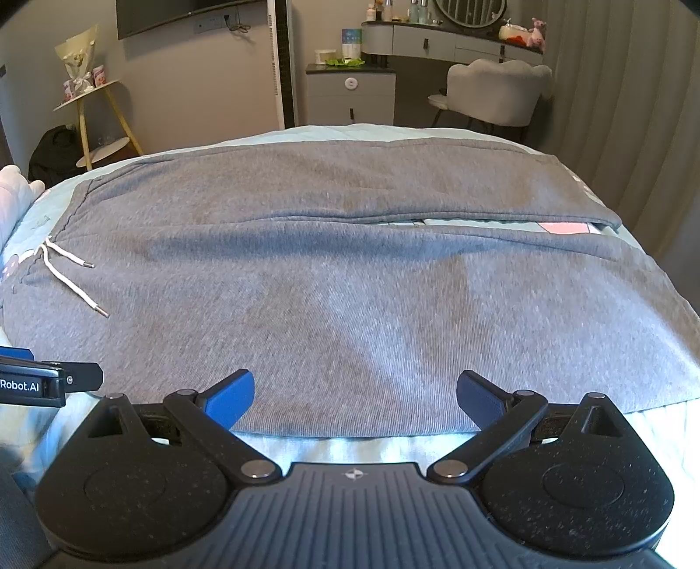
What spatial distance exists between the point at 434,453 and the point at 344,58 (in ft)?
5.770

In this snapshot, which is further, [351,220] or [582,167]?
[582,167]

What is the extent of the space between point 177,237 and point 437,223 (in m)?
0.306

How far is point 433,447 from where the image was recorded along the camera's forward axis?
0.669ft

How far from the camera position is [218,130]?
5.553 feet

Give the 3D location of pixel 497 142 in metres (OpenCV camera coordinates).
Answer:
(0.306, -0.328, 0.602)

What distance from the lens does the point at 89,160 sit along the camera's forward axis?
1.312 m

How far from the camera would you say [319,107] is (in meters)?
1.340

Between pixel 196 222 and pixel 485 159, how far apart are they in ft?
1.605

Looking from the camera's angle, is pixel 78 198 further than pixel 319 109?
No

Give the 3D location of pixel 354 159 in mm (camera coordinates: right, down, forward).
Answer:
(0, -222, 506)

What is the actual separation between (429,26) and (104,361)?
1.656 meters

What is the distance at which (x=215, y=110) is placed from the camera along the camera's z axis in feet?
5.275

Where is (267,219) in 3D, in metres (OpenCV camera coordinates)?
(-0.098, -0.087, 0.356)

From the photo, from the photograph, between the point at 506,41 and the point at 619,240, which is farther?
the point at 506,41

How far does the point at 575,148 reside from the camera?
3.599 ft

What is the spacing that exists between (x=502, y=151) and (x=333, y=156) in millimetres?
344

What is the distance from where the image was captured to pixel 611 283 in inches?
12.80

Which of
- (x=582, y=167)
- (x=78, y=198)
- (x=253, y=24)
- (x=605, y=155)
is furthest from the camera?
(x=253, y=24)

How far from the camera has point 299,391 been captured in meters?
0.231

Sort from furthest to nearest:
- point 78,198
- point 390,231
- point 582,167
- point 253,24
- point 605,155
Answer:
point 253,24
point 582,167
point 605,155
point 78,198
point 390,231

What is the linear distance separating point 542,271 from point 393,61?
141.6 cm

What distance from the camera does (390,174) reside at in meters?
0.468
